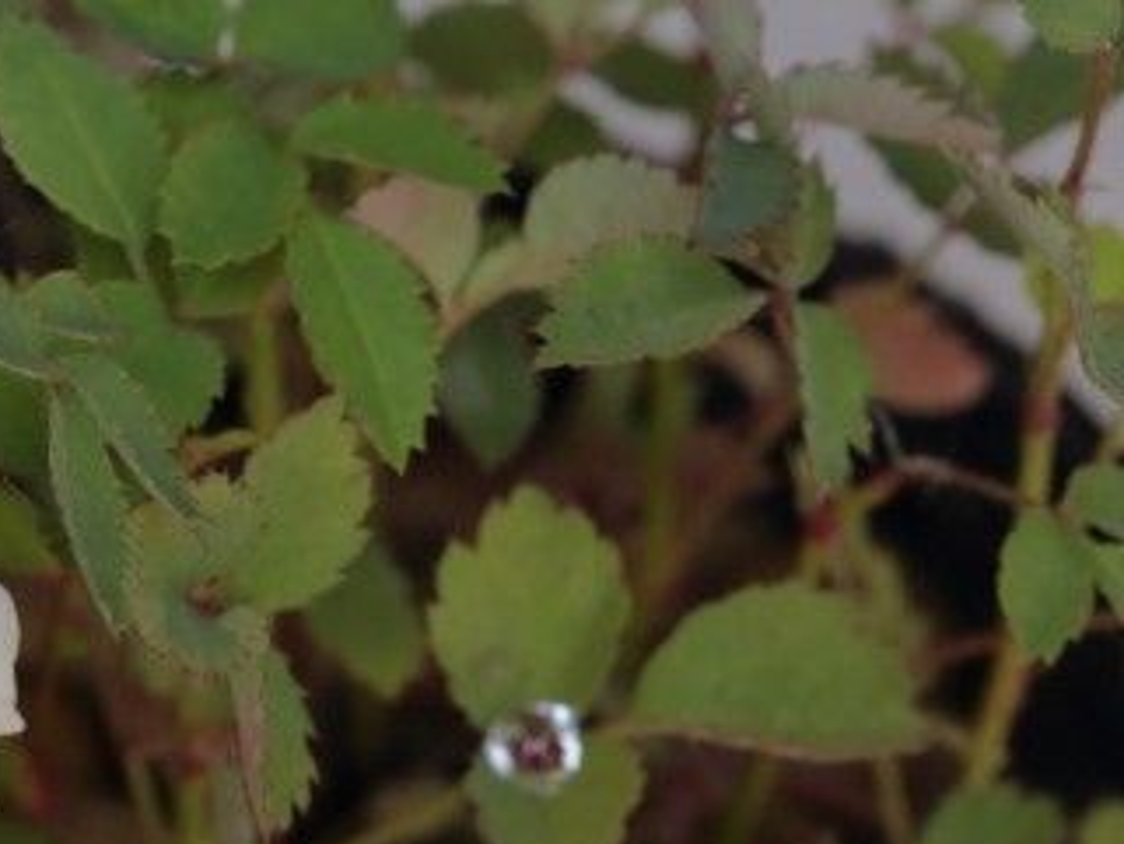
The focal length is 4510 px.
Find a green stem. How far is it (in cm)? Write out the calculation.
Location: (1034, 457)
Opposite edges: (985, 779), (1104, 50)
Size in pixels = √((1104 - 985)² + (779 - 50)²) = 739 px
Actual size ≈ 4.3 cm
Distance = focal length × actual size / size in pixels = 4510 × 4.3 / 739 = 26.2 cm
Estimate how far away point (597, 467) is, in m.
0.290
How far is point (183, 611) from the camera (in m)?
0.214
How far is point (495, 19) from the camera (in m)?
0.265
